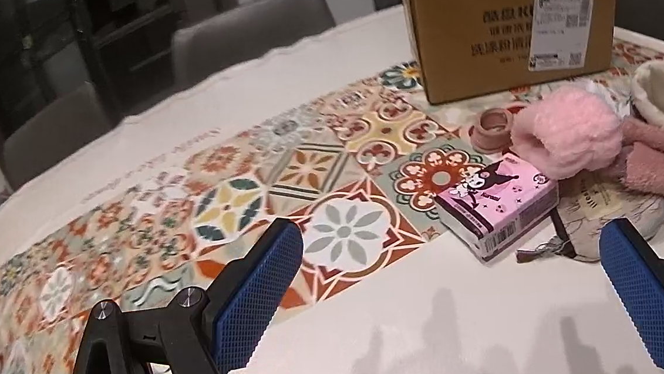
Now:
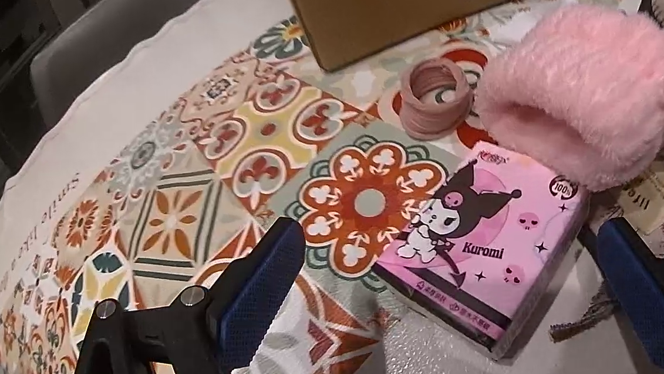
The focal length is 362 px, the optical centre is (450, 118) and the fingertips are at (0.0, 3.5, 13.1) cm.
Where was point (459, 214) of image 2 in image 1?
[484, 181]
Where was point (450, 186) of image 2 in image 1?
[484, 169]
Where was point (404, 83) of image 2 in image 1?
[477, 119]
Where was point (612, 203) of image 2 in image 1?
[575, 200]
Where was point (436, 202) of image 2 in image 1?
[476, 174]
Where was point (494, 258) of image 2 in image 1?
[494, 200]
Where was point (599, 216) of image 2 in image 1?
[566, 206]
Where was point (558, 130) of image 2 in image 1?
[542, 148]
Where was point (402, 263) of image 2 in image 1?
[450, 195]
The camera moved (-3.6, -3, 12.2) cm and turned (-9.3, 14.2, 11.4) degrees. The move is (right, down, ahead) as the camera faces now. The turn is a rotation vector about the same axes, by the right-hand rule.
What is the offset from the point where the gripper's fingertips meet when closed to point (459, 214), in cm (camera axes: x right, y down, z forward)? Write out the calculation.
In image 1: (484, 181)
Lens distortion: small
Without the rotation = (484, 181) rotated by (9.3, -14.2, -11.4) degrees = (400, 123)
Shift in y = 123 - 214 = -91 px
Pixels from centre = 123 - 118 = 5 px
Depth = (focal length * move down - pixels from centre * move ahead) / shift = (362 * (-3) - 5 * 12.2) / (-91) = (-1086 - 61) / (-91) = -1147 / (-91) = 12.6 cm
Right of the camera = (x - centre x) * depth / focal length = (459 - 450) * 12.6 / 362 = 0.3 cm
Down from the camera = (y - centre y) * depth / focal length = (214 - 118) * 12.6 / 362 = 3.3 cm
From the fingertips = (right, down, depth) - fingertips = (0.3, 3.3, 12.6) - (0.0, 3.5, 13.1) = (0.3, -0.2, -0.5) cm
Is that point where the fingertips would close? yes
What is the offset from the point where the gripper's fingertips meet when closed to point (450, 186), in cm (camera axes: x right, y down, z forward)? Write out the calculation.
In image 1: (484, 169)
Lens distortion: small
Without the rotation = (484, 169) rotated by (9.3, -14.2, -11.4) degrees = (398, 111)
Shift in y = 111 - 186 = -75 px
Pixels from centre = 111 - 118 = -7 px
Depth = (focal length * move down - pixels from centre * move ahead) / shift = (362 * (-3) - (-7) * 12.2) / (-75) = (-1086 - (-85.4)) / (-75) = -1000.6 / (-75) = 13.3 cm
Right of the camera = (x - centre x) * depth / focal length = (450 - 450) * 13.3 / 362 = 0.0 cm
Down from the camera = (y - centre y) * depth / focal length = (186 - 118) * 13.3 / 362 = 2.5 cm
From the fingertips = (right, down, depth) - fingertips = (0.0, 2.5, 13.3) - (0.0, 3.5, 13.1) = (0.0, -1.0, 0.2) cm
Is that point where the fingertips would close? yes
